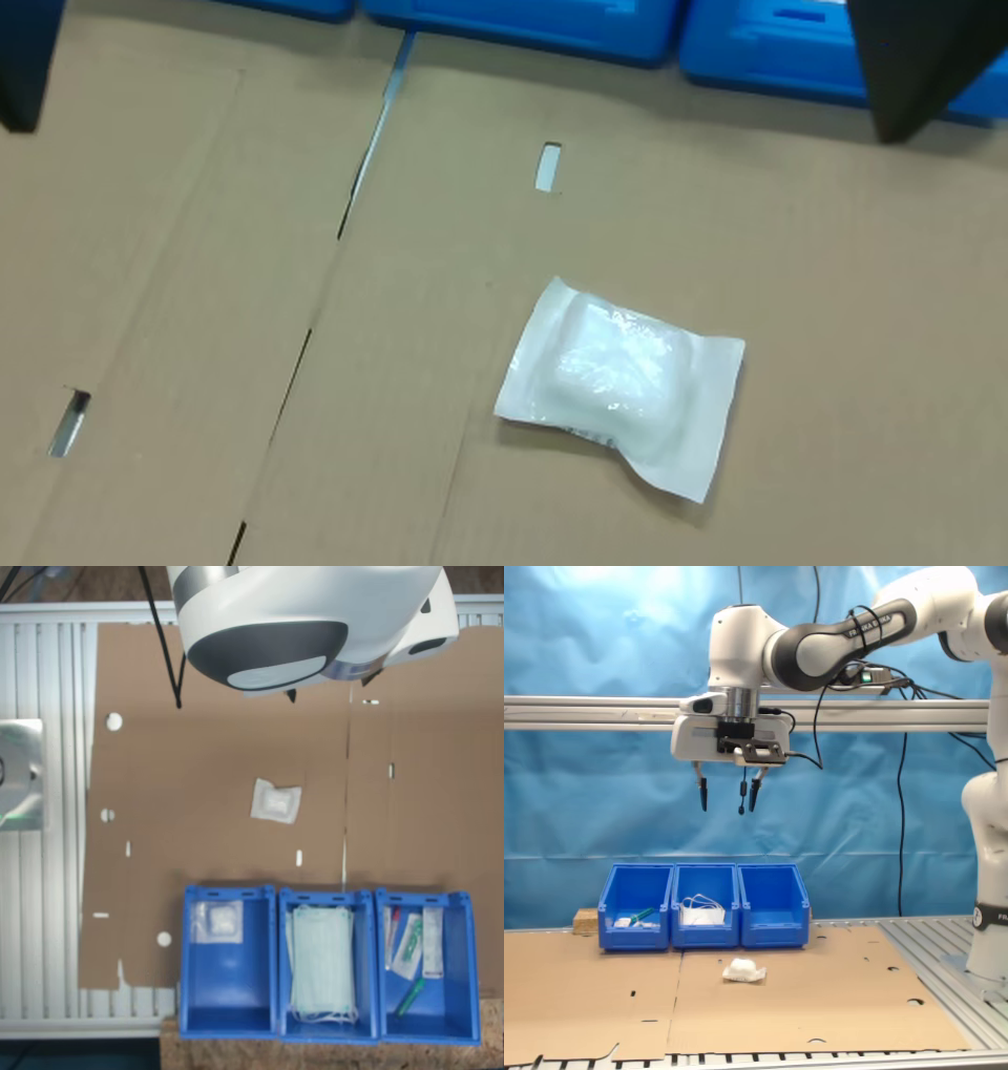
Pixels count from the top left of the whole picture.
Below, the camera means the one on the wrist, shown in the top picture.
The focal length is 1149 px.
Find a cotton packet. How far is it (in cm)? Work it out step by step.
Pixel: (619, 390)
Endpoints: (514, 353), (727, 424)
Span in the image = sqrt((727 - 514)**2 + (424 - 353)**2) = 225 px
Real span ~ 8.5 cm
Depth = focal length * real span / span in the image = 1149 * 8.5 / 225 = 43.4 cm
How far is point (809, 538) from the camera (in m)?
0.428
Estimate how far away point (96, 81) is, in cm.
56.9
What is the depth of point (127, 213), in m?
0.523
